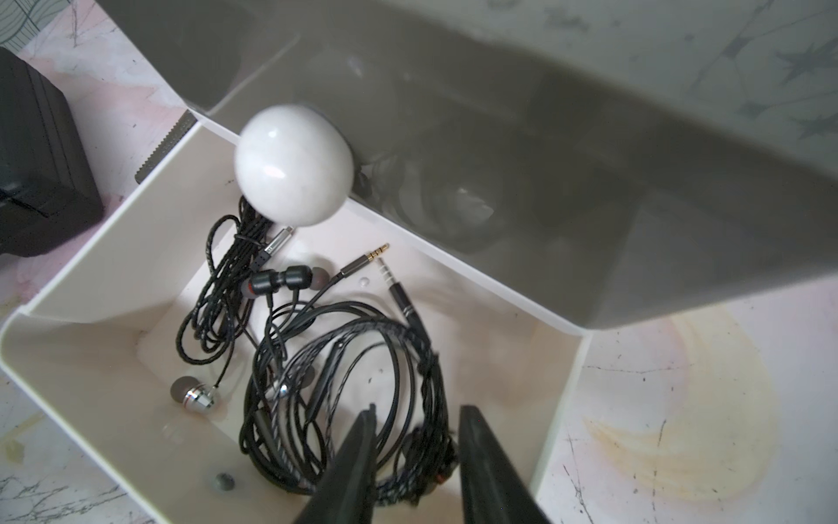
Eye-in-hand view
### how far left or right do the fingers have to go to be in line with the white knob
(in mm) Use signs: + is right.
-28

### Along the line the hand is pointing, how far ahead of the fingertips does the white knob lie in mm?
6

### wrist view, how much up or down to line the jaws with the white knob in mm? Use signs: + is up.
78

